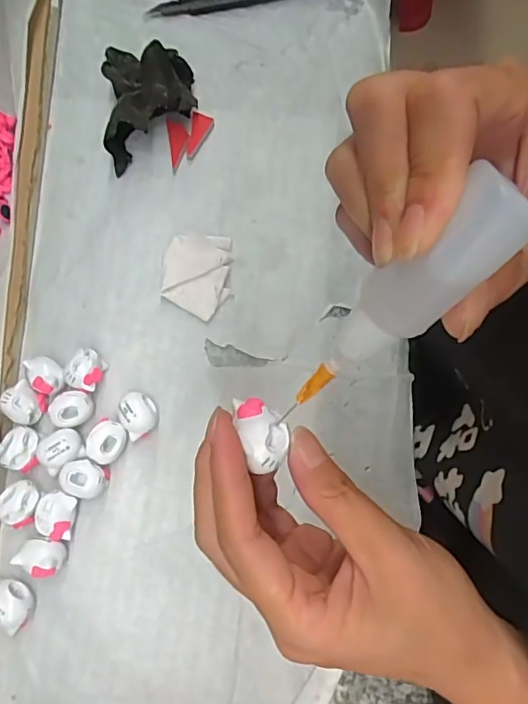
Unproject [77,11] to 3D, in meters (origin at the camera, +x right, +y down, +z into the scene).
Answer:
(-0.142, -0.258, 0.418)

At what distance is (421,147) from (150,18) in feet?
1.194

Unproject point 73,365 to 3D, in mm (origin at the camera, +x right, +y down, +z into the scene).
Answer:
(-112, 8, 325)

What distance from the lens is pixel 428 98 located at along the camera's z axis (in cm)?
13.3

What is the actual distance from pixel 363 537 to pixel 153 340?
8.19 inches

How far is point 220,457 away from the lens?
177 mm

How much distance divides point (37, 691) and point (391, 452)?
0.238 meters

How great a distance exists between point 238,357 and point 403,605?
7.73 inches

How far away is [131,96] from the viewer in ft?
1.203

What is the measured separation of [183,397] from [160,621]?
0.413ft

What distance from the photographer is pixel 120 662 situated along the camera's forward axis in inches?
11.81

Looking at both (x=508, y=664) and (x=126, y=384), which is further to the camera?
(x=126, y=384)

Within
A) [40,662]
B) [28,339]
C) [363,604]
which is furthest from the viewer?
[28,339]

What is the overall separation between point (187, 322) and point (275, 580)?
0.679ft

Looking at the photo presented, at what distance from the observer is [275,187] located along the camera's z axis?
0.374m

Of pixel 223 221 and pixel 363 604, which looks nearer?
pixel 363 604

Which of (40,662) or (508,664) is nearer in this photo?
(508,664)

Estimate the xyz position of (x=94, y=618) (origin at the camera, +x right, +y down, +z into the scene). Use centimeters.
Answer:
(-9.5, 14.9, 30.8)

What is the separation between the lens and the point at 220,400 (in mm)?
336

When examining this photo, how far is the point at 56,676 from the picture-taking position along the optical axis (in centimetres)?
30.1

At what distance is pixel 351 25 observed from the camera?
411 millimetres

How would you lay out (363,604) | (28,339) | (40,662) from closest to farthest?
1. (363,604)
2. (40,662)
3. (28,339)

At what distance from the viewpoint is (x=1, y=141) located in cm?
36.3
